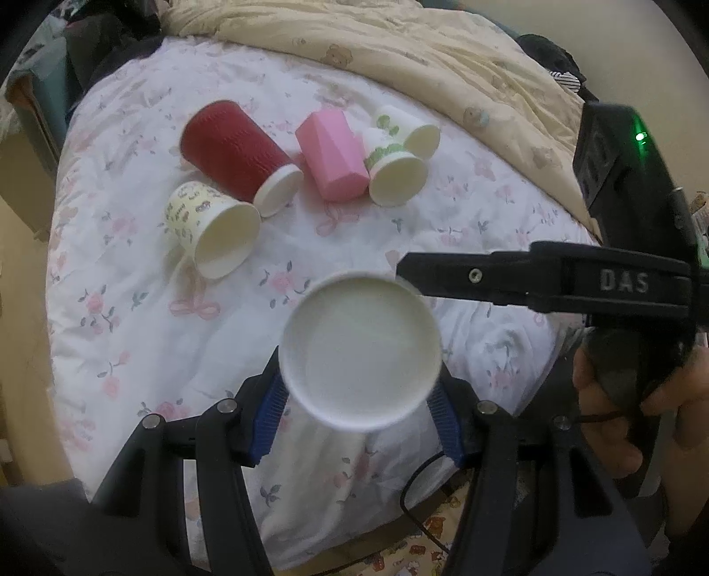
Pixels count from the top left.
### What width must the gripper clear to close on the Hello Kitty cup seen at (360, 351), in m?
Around 0.05 m

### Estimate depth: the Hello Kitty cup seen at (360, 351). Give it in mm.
Around 79 mm

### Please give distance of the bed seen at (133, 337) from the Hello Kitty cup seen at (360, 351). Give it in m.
Around 0.22 m

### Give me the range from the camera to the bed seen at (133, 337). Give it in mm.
Around 178 mm

